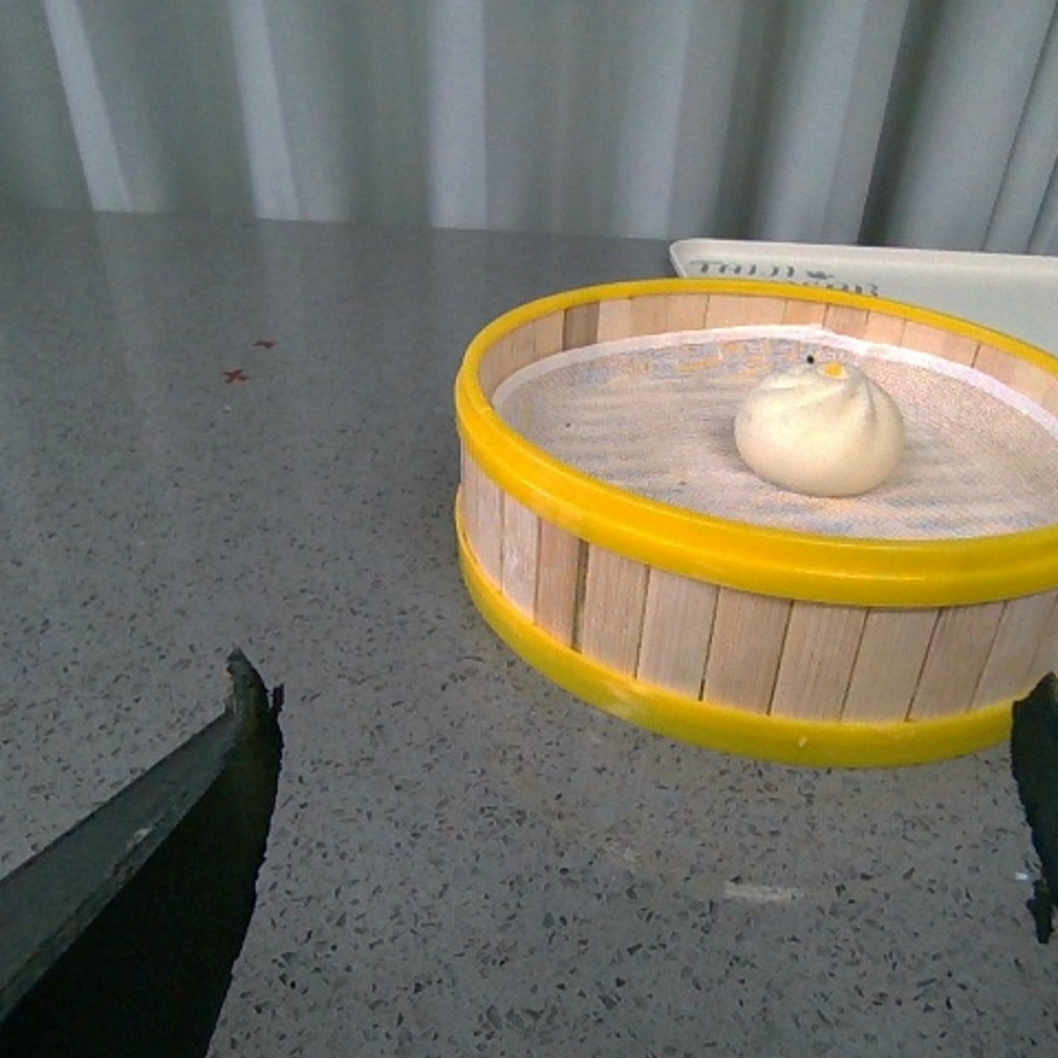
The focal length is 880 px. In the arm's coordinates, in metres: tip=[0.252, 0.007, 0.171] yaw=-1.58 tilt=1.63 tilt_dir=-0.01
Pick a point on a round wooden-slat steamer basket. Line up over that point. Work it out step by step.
Round wooden-slat steamer basket: pixel (781, 563)
Where the gripper would land: below the image
Error right in the image ≈ 0.043 m
Error up in the image ≈ 0.097 m
Image right, in the arm's axes = (cos(yaw), sin(yaw)) = (cos(-1.58), sin(-1.58)) = (-0.009, -1.000)
Image up, in the arm's axes = (-sin(yaw), cos(yaw)) = (1.000, -0.009)
Move = error right × image right + error up × image up = 0.043 × (-0.009, -1.000) + 0.097 × (1.000, -0.009) = (0.097, -0.044) m
Target = tip + move = (0.252, 0.007) + (0.097, -0.044) = (0.349, -0.037) m
Distance to move = √(0.097² + (-0.044)²) = 0.107 m
Lined up already (within 0.02 m)? 0.107 ≥ 0.02, so no
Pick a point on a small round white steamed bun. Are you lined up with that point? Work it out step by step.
Small round white steamed bun: pixel (816, 426)
Where the gripper would land: below the image
Error right in the image ≈ 0.077 m
Error up in the image ≈ 0.197 m
Image right, in the arm's axes = (cos(yaw), sin(yaw)) = (cos(-1.58), sin(-1.58)) = (-0.009, -1.000)
Image up, in the arm's axes = (-sin(yaw), cos(yaw)) = (1.000, -0.009)
Move = error right × image right + error up × image up = 0.077 × (-0.009, -1.000) + 0.197 × (1.000, -0.009) = (0.196, -0.079) m
Target = tip + move = (0.252, 0.007) + (0.196, -0.079) = (0.448, -0.072) m
Distance to move = √(0.196² + (-0.079)²) = 0.211 m
Lined up (within 0.02 m)? 0.211 ≥ 0.02, so no
